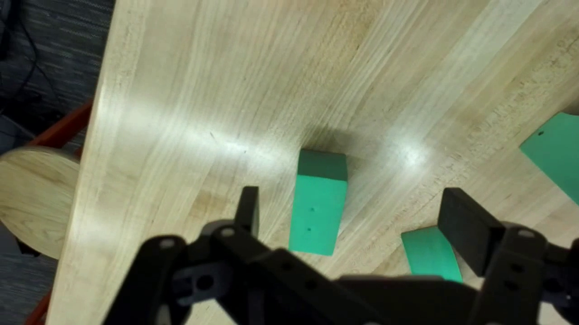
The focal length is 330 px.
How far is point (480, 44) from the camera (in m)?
0.22
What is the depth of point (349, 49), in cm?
22.5
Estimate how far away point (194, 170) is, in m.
0.29
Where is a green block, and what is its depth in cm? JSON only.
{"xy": [322, 170], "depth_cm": 24.4}
